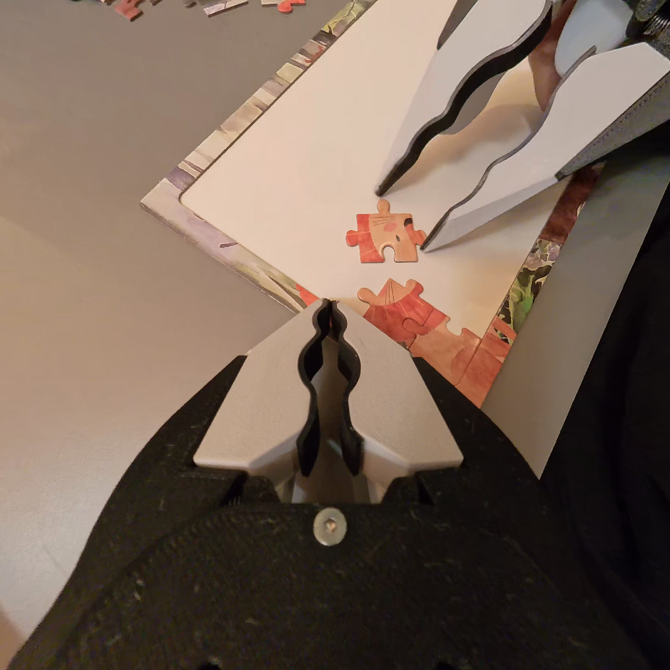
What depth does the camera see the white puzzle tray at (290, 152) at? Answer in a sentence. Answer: The white puzzle tray at (290, 152) appears at a camera distance of 17.6cm.
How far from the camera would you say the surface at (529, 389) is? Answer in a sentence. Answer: From the lens, the surface at (529, 389) is about 15.7cm away.
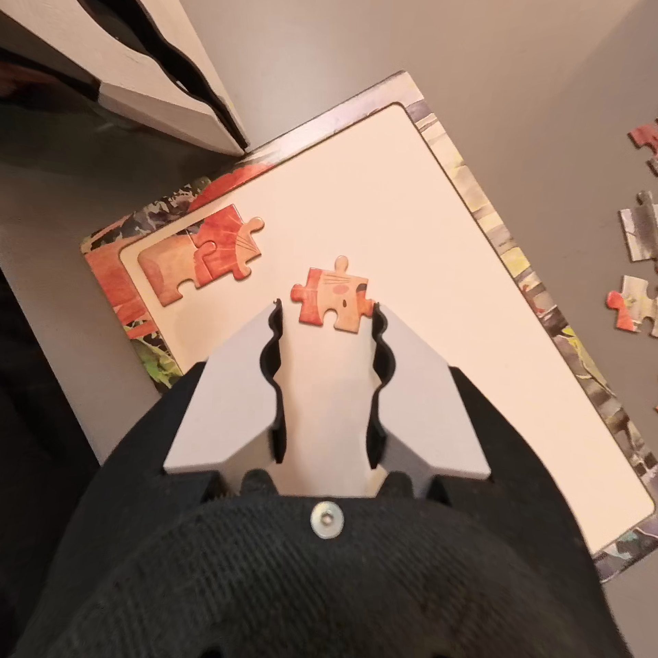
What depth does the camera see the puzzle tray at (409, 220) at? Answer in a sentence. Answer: The puzzle tray at (409, 220) appears at a camera distance of 16.2cm.
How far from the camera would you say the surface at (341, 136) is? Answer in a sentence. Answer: From the lens, the surface at (341, 136) is about 16.6cm away.
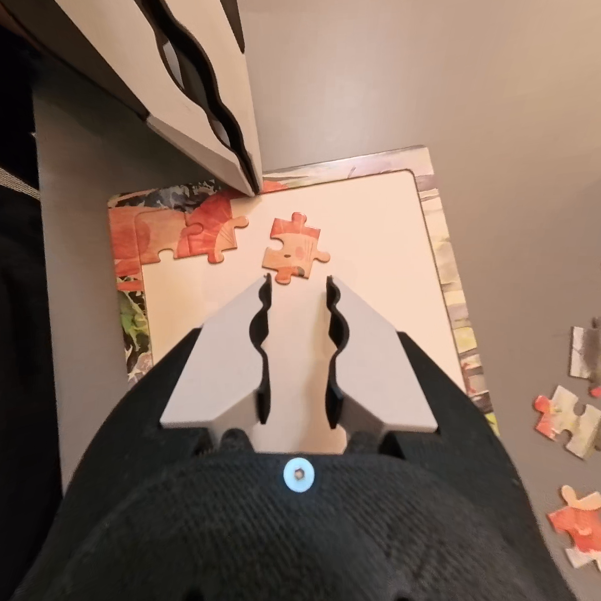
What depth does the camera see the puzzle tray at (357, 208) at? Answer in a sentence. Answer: The puzzle tray at (357, 208) appears at a camera distance of 17.0cm.
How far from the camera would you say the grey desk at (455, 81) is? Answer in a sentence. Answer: From the lens, the grey desk at (455, 81) is about 18.0cm away.
